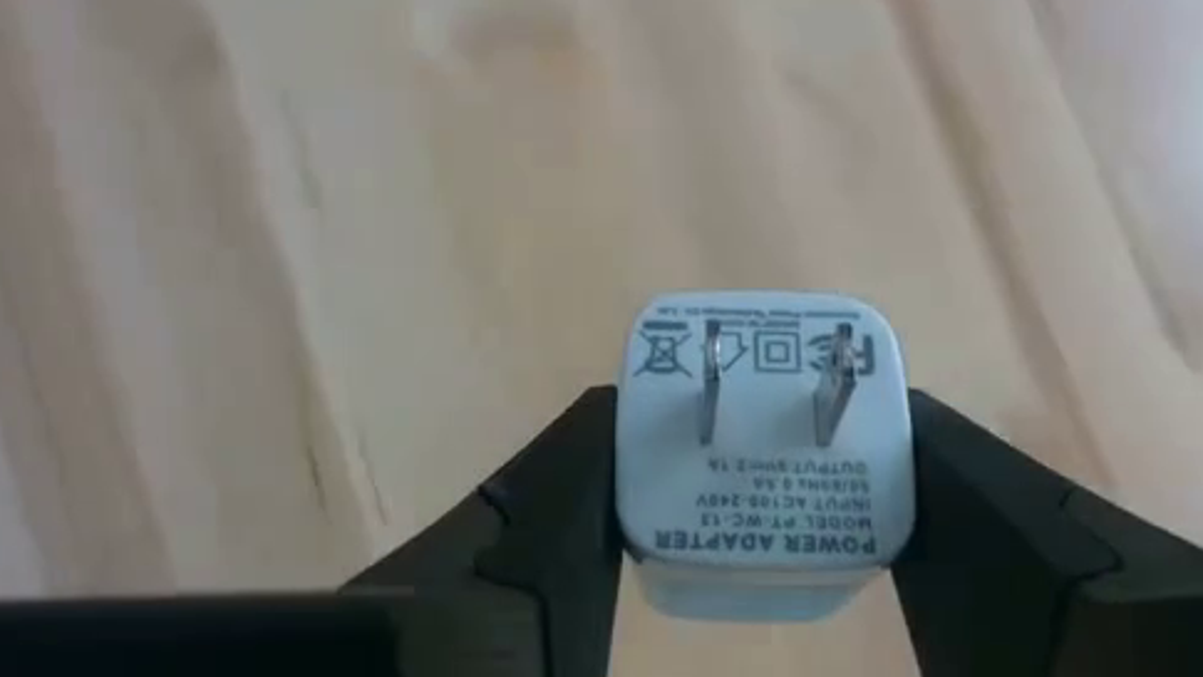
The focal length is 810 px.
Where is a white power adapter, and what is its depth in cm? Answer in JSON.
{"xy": [757, 388], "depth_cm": 9.0}
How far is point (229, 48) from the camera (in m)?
0.203
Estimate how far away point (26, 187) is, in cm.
19.3
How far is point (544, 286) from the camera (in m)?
0.205
